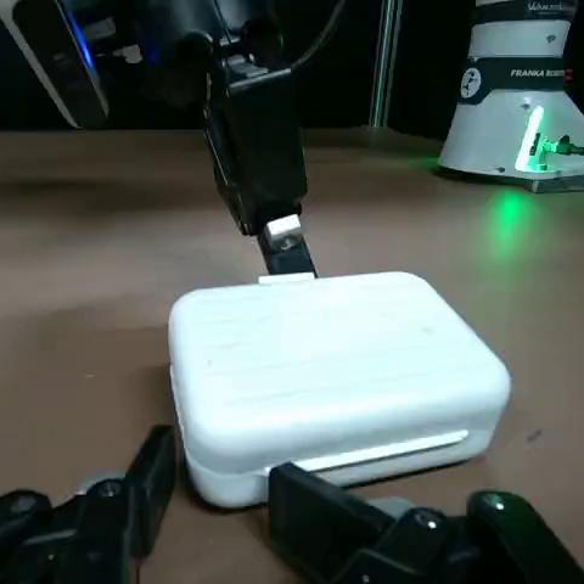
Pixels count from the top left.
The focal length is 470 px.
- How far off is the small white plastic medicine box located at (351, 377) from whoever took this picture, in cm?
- 14.4cm
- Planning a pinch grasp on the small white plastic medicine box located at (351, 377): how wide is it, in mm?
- 104mm
